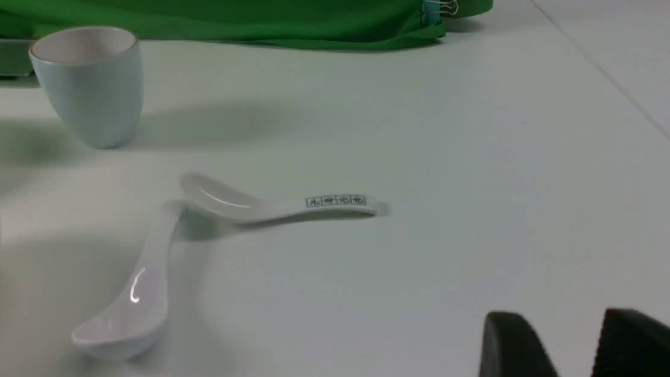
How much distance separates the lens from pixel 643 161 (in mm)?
428

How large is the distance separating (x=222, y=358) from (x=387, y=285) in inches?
3.91

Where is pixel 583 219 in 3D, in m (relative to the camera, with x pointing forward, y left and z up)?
(0.366, -0.169, -0.021)

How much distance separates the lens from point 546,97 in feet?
1.715

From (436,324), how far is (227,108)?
0.954 feet

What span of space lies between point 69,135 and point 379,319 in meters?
0.304

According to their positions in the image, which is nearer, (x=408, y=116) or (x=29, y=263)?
(x=29, y=263)

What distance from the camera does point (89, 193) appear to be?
0.389m

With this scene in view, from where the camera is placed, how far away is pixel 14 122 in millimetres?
468

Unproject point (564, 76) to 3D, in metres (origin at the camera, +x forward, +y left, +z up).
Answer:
(0.565, -0.239, 0.116)

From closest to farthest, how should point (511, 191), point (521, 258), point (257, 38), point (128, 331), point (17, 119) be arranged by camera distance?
point (128, 331)
point (521, 258)
point (511, 191)
point (17, 119)
point (257, 38)

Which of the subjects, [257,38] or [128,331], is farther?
[257,38]

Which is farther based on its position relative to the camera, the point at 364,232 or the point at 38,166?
the point at 38,166

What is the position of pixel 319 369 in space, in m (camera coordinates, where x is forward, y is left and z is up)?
(0.267, 0.008, -0.089)

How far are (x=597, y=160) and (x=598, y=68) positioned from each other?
20.3cm

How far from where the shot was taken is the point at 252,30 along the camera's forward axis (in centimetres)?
61.2

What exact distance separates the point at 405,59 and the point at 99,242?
0.376 metres

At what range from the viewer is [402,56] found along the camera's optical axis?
603 mm

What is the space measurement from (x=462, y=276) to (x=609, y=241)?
4.23 inches

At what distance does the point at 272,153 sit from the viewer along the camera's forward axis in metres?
0.435

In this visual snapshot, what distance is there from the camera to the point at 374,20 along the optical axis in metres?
0.617

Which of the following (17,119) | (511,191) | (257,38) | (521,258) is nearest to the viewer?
(521,258)

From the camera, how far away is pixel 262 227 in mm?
359
